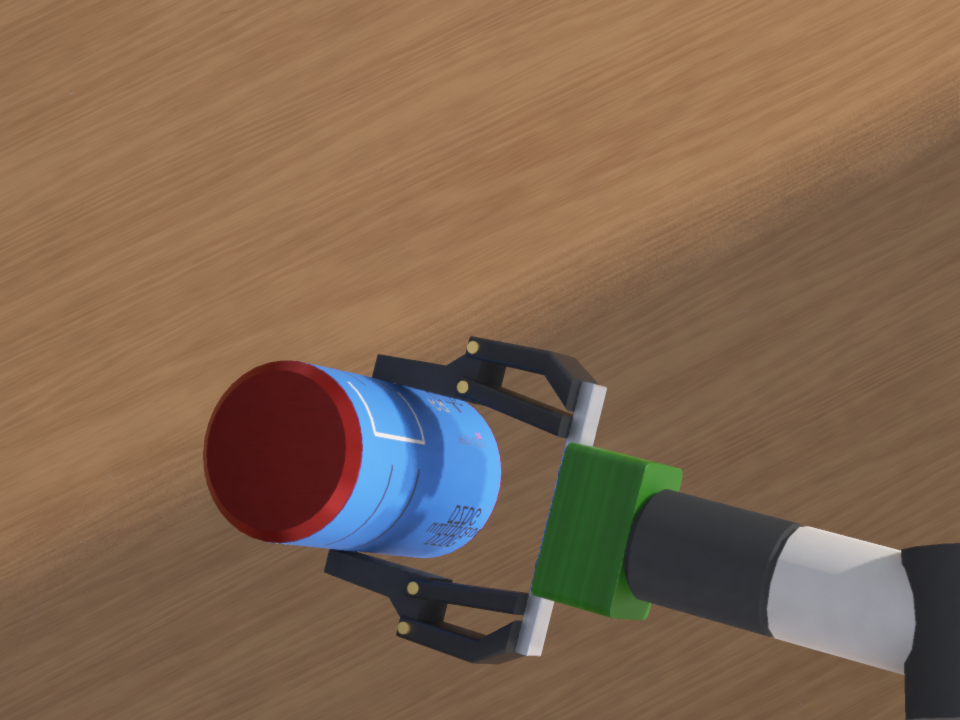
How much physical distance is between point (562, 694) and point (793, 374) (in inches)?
11.59

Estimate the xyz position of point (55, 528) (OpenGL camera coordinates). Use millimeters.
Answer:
(-314, -124, -2070)

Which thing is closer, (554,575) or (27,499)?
(554,575)

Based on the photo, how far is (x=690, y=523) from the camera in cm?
97.9

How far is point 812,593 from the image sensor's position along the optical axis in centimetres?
95.2

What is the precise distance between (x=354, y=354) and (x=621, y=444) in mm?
210

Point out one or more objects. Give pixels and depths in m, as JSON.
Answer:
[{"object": "can", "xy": [349, 462], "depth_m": 0.993}]

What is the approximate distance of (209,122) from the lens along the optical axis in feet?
6.954

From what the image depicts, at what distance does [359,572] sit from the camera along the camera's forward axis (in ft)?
3.419

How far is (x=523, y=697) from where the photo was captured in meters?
2.054

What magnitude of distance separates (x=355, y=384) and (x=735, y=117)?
3.772ft

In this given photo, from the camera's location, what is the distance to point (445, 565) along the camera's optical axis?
2069 millimetres

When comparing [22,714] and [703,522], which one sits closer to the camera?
[703,522]

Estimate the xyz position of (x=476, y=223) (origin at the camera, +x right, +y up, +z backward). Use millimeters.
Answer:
(-3, 103, -2109)

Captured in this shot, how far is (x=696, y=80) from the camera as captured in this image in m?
2.128

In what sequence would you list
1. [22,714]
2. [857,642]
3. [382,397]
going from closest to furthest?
[857,642]
[382,397]
[22,714]

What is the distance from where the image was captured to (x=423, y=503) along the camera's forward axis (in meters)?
1.044

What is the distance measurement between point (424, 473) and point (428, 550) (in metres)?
0.056
